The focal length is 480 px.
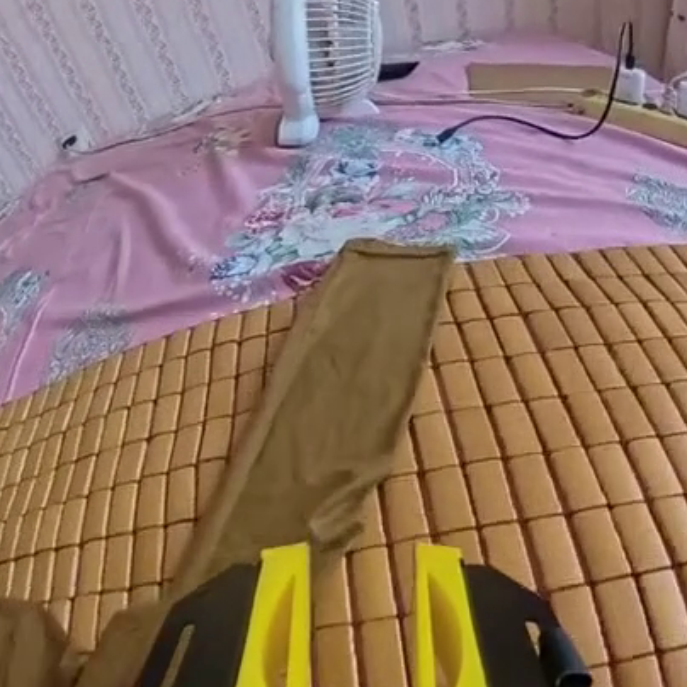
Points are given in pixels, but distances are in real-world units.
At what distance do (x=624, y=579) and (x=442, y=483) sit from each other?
113 millimetres

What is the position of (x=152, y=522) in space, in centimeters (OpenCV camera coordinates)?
(-13.0, 11.0, 28.9)

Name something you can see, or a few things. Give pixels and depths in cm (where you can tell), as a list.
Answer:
- sheet (361, 193): 55.7 cm
- fan (318, 39)

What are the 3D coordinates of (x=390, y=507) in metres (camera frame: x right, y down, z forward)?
(0.026, 0.090, 0.254)

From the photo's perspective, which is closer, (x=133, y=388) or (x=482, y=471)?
(x=482, y=471)

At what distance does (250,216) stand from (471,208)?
249mm

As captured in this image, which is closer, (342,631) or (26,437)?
(342,631)

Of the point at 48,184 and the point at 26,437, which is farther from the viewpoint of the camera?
the point at 48,184

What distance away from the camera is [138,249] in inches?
24.15

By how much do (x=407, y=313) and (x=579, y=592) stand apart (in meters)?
0.237

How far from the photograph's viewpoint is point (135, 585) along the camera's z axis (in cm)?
25.7

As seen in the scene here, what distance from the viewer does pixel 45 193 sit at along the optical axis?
110.8cm

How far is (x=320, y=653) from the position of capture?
0.649ft

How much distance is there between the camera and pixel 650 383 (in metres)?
0.284

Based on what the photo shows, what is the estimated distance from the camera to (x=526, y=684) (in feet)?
0.198

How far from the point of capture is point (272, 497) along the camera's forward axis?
0.279 m

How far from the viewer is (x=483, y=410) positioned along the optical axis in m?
0.292

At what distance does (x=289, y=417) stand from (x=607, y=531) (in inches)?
8.33
